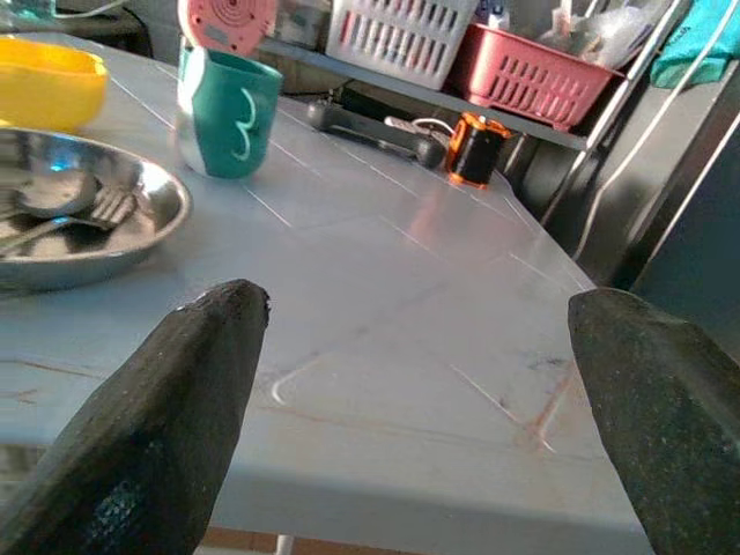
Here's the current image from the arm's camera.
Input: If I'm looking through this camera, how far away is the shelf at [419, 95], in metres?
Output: 0.818 metres, roughly.
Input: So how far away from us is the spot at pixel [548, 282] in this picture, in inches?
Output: Maybe 17.5 inches.
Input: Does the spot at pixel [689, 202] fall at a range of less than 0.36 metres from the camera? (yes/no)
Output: no
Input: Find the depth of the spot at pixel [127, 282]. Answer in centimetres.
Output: Roughly 24.8 centimetres.
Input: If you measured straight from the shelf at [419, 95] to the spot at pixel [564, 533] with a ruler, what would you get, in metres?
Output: Best guess: 0.745 metres.
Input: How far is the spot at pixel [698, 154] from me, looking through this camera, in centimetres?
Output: Close to 70.6 centimetres.
